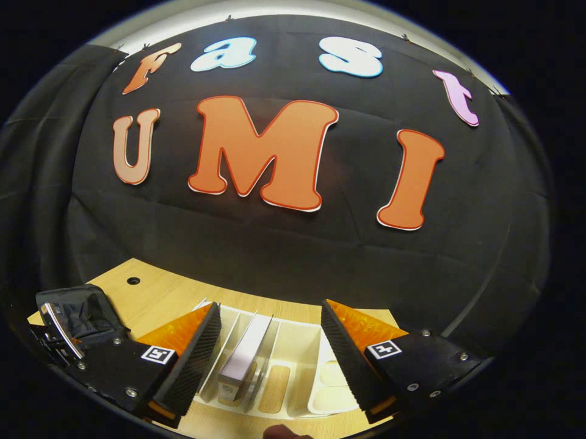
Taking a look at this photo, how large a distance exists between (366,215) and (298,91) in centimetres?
39.3

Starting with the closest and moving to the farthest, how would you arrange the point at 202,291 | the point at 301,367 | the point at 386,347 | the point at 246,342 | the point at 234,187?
the point at 386,347 < the point at 246,342 < the point at 301,367 < the point at 234,187 < the point at 202,291

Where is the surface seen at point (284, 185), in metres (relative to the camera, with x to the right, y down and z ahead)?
(-0.020, -0.093, 0.471)

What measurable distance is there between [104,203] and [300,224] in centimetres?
88.8

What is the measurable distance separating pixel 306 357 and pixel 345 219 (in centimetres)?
38.1

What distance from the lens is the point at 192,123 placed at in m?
0.43

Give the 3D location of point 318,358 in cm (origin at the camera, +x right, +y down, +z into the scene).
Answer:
(5.4, 25.6, 24.2)

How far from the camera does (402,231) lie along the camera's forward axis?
482 mm

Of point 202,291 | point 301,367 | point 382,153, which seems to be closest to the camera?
point 301,367

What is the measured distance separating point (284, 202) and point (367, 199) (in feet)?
0.68

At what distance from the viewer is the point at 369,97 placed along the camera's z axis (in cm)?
37.6

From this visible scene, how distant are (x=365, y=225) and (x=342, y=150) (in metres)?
0.22

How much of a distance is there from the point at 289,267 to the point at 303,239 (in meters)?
0.12

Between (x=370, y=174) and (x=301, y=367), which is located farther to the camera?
(x=370, y=174)

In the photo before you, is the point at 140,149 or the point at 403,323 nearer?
the point at 140,149

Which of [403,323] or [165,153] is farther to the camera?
[403,323]

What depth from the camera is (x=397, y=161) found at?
16.45 inches

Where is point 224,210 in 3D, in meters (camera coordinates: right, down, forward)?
(-0.188, -0.029, 0.522)

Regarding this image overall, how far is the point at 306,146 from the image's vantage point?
16.90 inches

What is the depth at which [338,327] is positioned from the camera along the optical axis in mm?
104

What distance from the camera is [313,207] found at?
48.3 centimetres

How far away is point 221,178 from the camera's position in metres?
0.48

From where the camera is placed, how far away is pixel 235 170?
0.47 m
